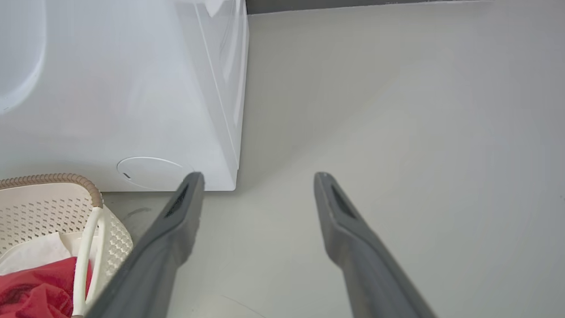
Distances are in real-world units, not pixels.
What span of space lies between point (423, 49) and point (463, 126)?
0.769ft

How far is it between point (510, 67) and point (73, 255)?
0.94 meters

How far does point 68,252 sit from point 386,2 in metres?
0.94

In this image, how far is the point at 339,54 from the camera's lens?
2.283 ft

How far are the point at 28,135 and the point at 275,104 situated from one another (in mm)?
433

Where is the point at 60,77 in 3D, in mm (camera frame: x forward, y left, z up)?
(247, 215, 79)

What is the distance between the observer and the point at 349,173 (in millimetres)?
510

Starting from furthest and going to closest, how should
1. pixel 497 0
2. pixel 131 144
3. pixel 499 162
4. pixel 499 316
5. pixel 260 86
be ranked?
pixel 497 0, pixel 260 86, pixel 499 162, pixel 499 316, pixel 131 144

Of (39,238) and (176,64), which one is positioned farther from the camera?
(39,238)

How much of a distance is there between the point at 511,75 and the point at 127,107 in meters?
0.75

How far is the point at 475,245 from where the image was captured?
0.43 metres

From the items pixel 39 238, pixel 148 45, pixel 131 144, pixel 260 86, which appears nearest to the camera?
pixel 148 45

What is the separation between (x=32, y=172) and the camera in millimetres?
398

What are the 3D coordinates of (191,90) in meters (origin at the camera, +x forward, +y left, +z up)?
(0.270, 0.090, 0.068)

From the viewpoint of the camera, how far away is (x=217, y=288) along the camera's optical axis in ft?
1.33

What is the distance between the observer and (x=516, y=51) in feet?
2.22

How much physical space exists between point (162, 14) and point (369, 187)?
0.41 metres

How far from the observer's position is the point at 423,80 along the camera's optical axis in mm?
632

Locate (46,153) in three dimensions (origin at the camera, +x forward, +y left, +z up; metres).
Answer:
(0.352, 0.328, 0.008)

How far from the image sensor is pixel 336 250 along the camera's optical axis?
0.09m

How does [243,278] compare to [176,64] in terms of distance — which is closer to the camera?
[176,64]

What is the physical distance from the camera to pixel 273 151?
0.54 m

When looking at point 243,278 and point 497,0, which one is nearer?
point 243,278
